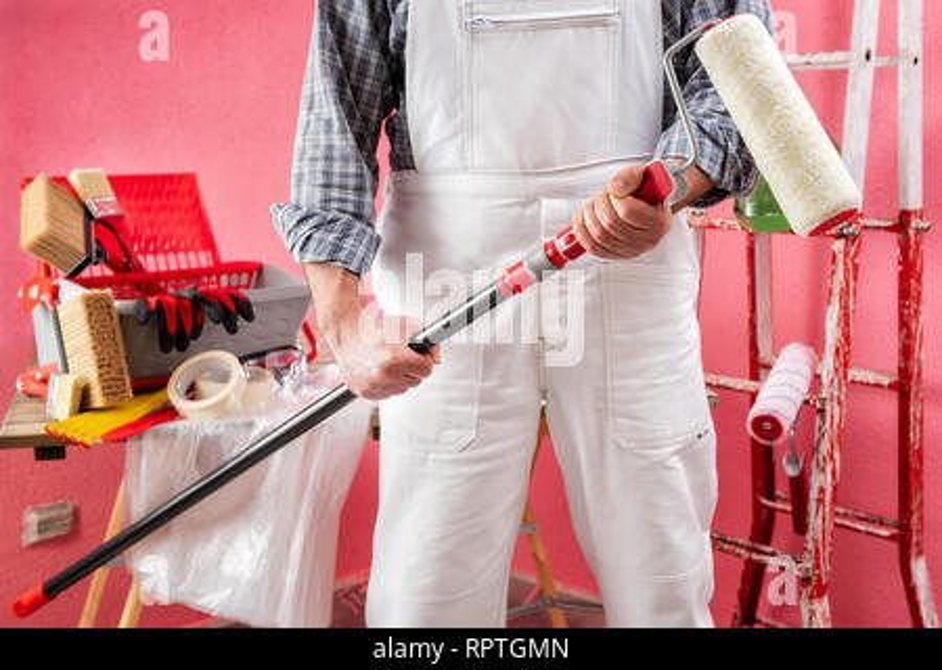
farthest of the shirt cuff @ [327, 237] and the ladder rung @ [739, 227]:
the ladder rung
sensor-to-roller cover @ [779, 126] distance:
4.4 ft
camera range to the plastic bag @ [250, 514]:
6.2 ft
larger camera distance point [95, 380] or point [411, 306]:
point [95, 380]
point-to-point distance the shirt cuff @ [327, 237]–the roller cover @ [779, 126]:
1.8 ft
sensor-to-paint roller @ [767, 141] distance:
4.5 ft
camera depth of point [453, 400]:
5.0 ft
